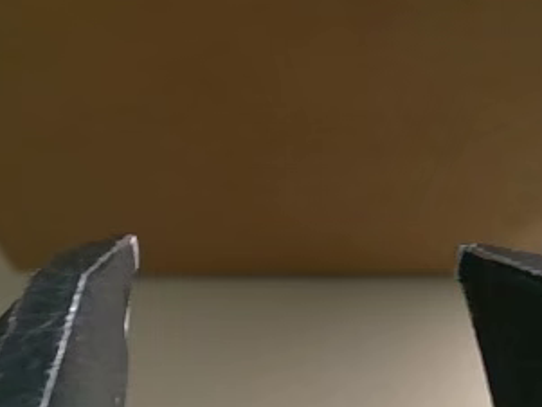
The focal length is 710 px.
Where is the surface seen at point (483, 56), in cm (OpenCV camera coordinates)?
(4.9, -3.4, 16.5)

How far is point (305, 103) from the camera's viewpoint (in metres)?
0.178

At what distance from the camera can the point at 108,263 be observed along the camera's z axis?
83 millimetres

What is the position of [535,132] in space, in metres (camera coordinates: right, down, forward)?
(0.065, -0.018, 0.178)

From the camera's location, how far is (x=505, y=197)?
0.634 ft

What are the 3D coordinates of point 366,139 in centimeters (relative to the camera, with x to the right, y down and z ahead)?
(2.4, -1.7, 18.4)

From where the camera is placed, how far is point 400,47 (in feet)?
0.540

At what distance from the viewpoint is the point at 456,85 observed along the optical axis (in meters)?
0.170

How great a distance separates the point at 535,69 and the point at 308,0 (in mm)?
55

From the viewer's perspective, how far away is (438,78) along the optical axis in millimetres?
170

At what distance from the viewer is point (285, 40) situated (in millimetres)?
166

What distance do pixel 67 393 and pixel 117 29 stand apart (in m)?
0.121

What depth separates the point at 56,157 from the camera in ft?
0.658

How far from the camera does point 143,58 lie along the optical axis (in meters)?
0.174

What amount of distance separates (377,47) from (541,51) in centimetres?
3.7
